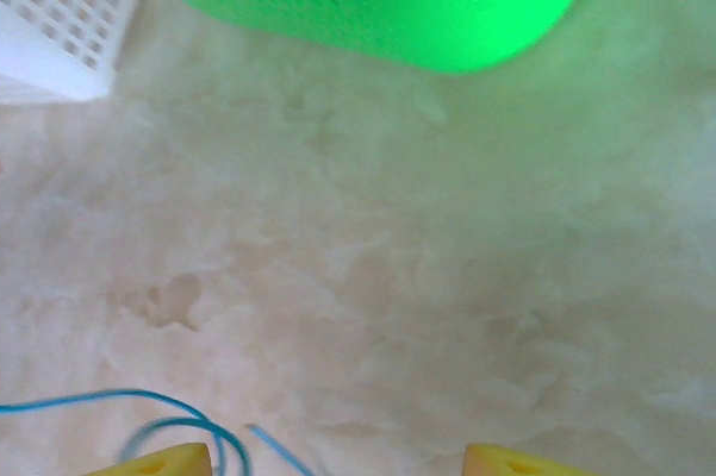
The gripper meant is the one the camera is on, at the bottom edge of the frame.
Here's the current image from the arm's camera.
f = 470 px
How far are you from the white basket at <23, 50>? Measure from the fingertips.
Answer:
~28.8cm
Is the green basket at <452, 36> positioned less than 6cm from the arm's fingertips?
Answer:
nope
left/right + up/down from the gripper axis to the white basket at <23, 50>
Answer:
17.0cm left / 8.0cm up
